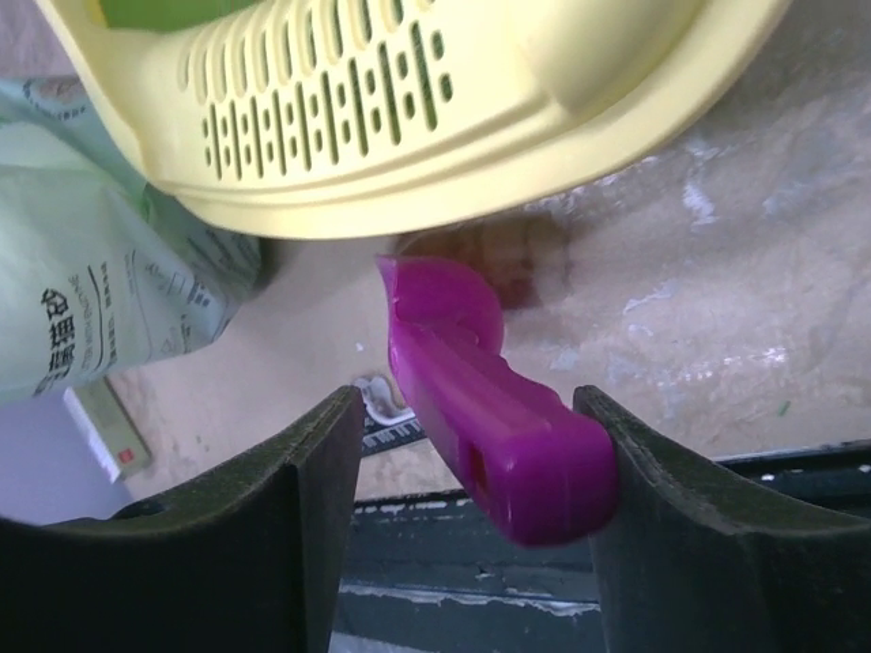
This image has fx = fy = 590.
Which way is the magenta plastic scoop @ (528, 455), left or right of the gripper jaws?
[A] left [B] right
[B]
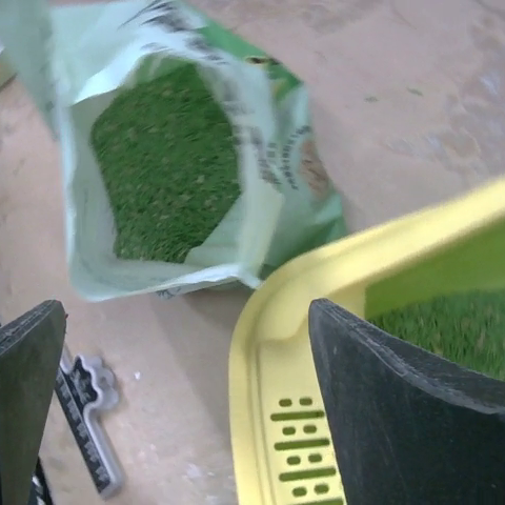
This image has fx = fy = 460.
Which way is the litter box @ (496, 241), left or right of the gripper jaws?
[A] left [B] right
[B]
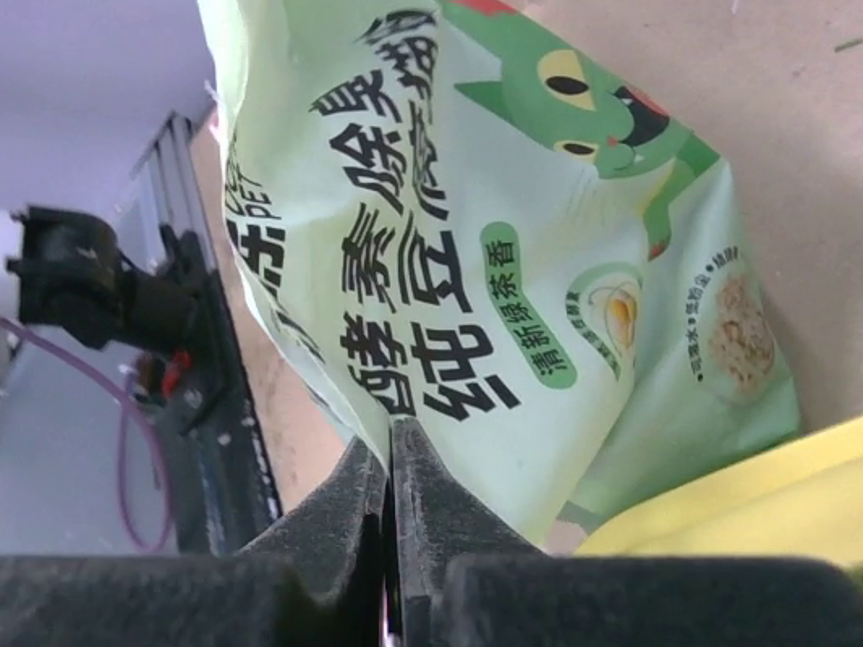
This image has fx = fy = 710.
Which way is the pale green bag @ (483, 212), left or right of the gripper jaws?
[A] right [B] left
[A]
